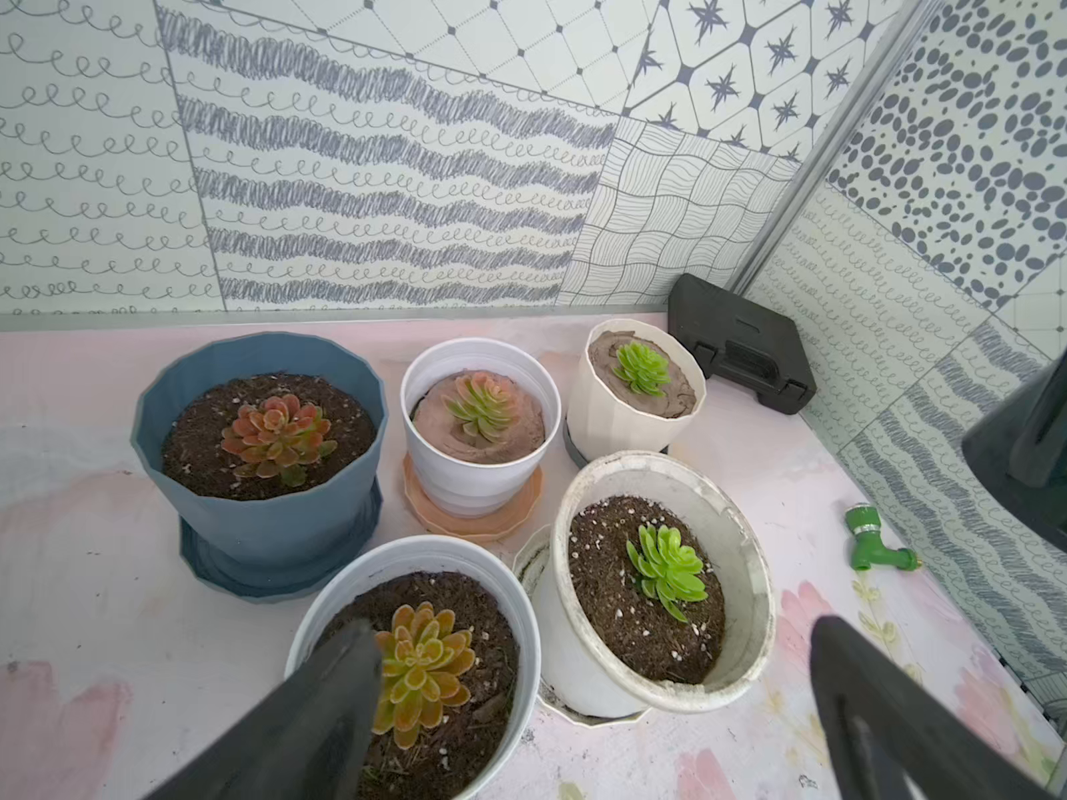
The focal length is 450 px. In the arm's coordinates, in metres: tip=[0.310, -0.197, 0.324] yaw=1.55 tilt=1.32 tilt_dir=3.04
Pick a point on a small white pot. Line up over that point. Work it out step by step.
Small white pot: pixel (414, 554)
Going straight down, the gripper lands: below the picture
Error right in the picture ~ -0.058 m
Error up in the picture ~ 0.110 m
Picture right, in the arm's axes = (cos(yaw), sin(yaw)) = (cos(1.55), sin(1.55)) = (0.021, 1.000)
Picture up, in the arm's axes = (-sin(yaw), cos(yaw)) = (-1.000, 0.021)
Move = error right * picture right + error up * picture up = -0.058 * (0.021, 1.000) + 0.110 * (-1.000, 0.021) = (-0.111, -0.056) m
Target = tip + move = (0.310, -0.197) + (-0.111, -0.056) = (0.199, -0.253) m
Distance to move = sqrt((-0.111)**2 + (-0.056)**2) = 0.124 m
Lined up already (within 0.02 m)? 0.124 >= 0.02, so no
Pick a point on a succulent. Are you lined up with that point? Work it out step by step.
Succulent: pixel (272, 437)
Going straight down, the gripper lands: below the picture
Error right in the picture ~ -0.165 m
Error up in the picture ~ 0.165 m
Picture right, in the arm's axes = (cos(yaw), sin(yaw)) = (cos(1.55), sin(1.55)) = (0.021, 1.000)
Picture up, in the arm's axes = (-sin(yaw), cos(yaw)) = (-1.000, 0.021)
Move = error right * picture right + error up * picture up = -0.165 * (0.021, 1.000) + 0.165 * (-1.000, 0.021) = (-0.168, -0.162) m
Target = tip + move = (0.310, -0.197) + (-0.168, -0.162) = (0.142, -0.359) m
Distance to move = sqrt((-0.168)**2 + (-0.162)**2) = 0.233 m
Lined up (within 0.02 m)? 0.233 >= 0.02, so no
